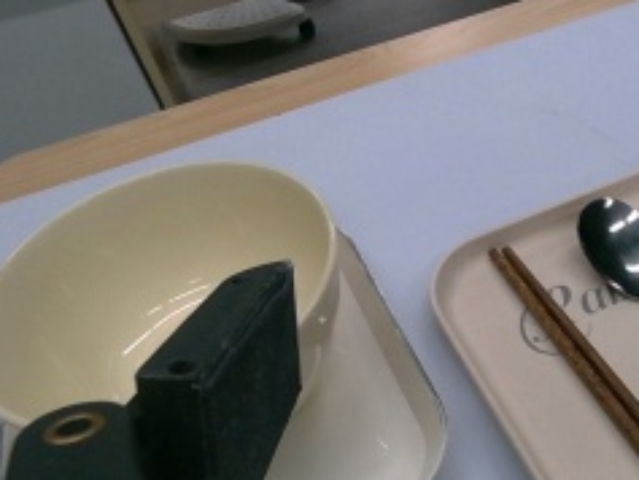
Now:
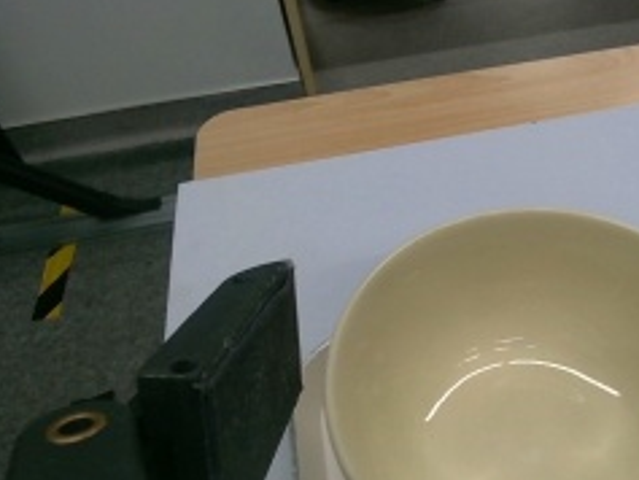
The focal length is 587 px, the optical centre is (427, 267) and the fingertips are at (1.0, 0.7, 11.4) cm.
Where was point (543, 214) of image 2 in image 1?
[188, 168]
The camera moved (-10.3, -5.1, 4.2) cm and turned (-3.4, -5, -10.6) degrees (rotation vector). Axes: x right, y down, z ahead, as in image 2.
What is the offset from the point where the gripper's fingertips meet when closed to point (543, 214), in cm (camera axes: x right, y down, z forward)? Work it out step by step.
Same point in image 1: (188, 168)
Lens distortion: small
Corrected for the turn = (188, 168) rotated by (3.4, 5, 10.6) degrees = (268, 98)
Shift in x = 268 − 543 = -275 px
Pixels from centre = 268 − 427 = -159 px
Depth = (focal length × move right − pixels from centre × move ahead) / shift = (587 × (-10.3) − (-159) × 4.2) / (-275) = (-6046.1 − (-667.8)) / (-275) = -5378.3 / (-275) = 19.6 cm
Right of the camera = (x − centre x) × depth / focal length = (543 − 427) × 19.6 / 587 = 3.9 cm
Down from the camera = (y − centre y) × depth / focal length = (214 − 267) × 19.6 / 587 = -1.8 cm
Offset = (right, down, depth) − fingertips = (3.9, -1.8, 19.6) − (1.0, 0.7, 11.4) = (2.9, -2.5, 8.2) cm
If I closed now, would that point be between the fingertips? no
